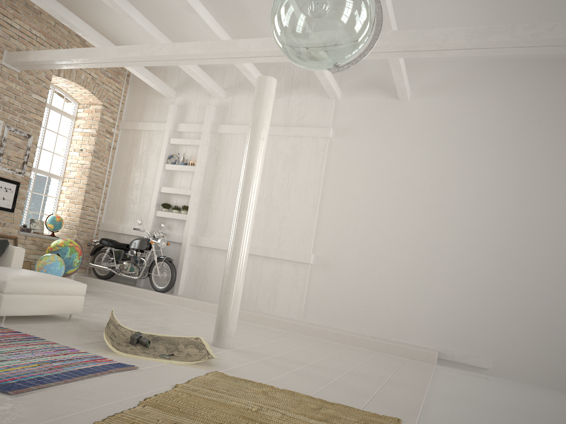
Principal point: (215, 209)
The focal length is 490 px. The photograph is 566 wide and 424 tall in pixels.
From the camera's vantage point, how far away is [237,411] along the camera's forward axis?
122 inches

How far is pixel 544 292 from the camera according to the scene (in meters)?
6.96

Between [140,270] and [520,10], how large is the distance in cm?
725

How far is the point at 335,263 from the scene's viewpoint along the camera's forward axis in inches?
327

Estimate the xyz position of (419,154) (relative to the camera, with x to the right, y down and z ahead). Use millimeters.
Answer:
(3324, -897, 8002)

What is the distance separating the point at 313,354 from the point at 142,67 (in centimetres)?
600

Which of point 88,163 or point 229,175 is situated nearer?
point 229,175

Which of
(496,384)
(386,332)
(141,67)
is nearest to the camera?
(496,384)

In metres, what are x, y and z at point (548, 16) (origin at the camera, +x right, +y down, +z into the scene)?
(4.34, -2.51, 6.41)

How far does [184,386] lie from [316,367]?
2174mm

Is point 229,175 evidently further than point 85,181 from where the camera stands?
No

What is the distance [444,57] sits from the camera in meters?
7.97

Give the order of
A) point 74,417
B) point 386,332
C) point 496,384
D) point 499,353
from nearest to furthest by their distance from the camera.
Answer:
point 74,417, point 496,384, point 499,353, point 386,332

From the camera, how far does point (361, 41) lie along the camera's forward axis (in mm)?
2297

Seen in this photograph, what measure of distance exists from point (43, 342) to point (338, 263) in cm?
543

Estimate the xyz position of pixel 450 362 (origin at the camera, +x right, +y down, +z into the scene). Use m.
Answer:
(3.50, 2.28, 7.31)

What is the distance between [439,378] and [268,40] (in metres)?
4.60

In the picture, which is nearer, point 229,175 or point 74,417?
point 74,417

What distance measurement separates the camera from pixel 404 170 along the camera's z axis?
8066 mm

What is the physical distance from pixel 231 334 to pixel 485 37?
3.98 meters

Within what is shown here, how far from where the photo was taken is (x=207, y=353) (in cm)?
469

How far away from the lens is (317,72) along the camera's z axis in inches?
305

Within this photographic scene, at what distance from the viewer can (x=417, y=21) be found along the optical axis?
7051mm
